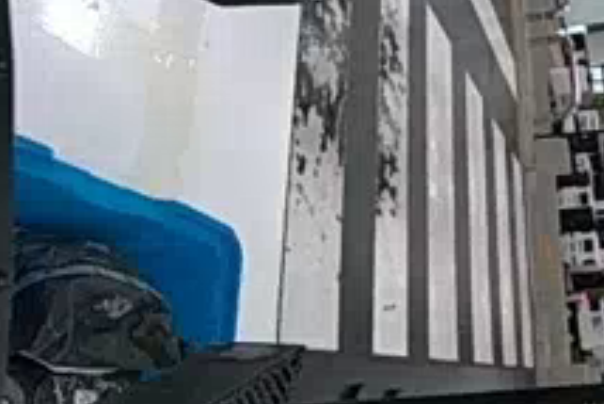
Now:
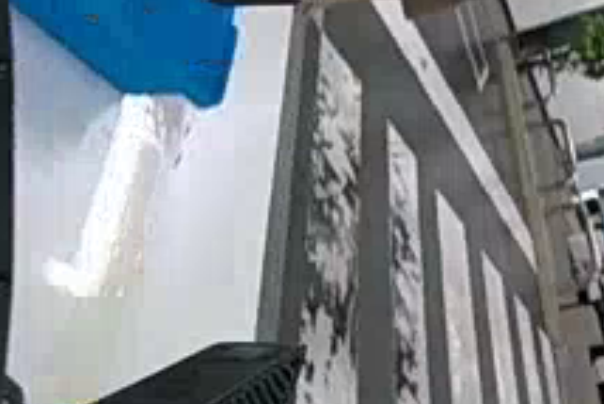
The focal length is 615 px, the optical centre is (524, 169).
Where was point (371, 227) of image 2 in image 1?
[361, 33]
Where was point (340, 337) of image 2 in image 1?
[329, 136]
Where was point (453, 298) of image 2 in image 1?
[435, 111]
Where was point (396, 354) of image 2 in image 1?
[379, 160]
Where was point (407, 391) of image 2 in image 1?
[387, 193]
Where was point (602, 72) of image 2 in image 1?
out of view
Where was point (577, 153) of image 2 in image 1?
out of view
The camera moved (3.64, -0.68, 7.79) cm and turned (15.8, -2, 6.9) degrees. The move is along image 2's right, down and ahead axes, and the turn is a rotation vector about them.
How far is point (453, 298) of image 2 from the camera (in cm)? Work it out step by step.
Same point in image 1: (435, 111)
Lens distortion: small
Without the rotation = (435, 111) rotated by (-15.8, 2, -6.9) degrees = (460, 292)
Shift in x = 460 − 453 = 7 px, too small to triangulate
Estimated depth ≈ 379.2 cm
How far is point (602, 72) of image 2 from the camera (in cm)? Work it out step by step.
Same point in image 1: out of view, so can't triangulate
Estimated depth ≈ 808.6 cm
